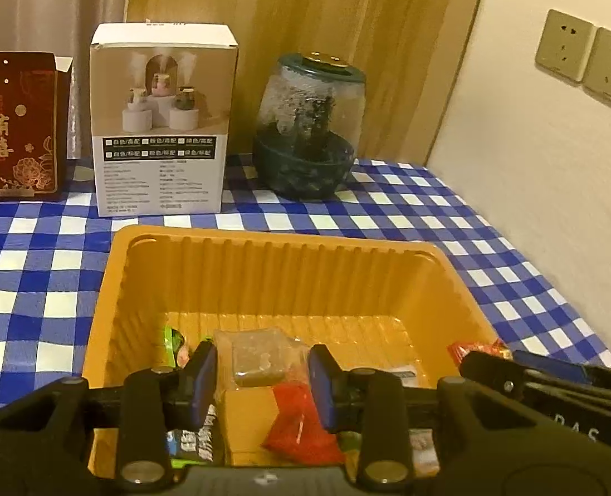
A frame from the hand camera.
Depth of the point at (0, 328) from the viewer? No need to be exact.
The point at (0, 328) sits 10 in from the camera.

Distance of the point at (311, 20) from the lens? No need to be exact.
The camera is separated from the point at (311, 20) by 19 in.

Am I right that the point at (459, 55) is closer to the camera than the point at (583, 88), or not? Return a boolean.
False

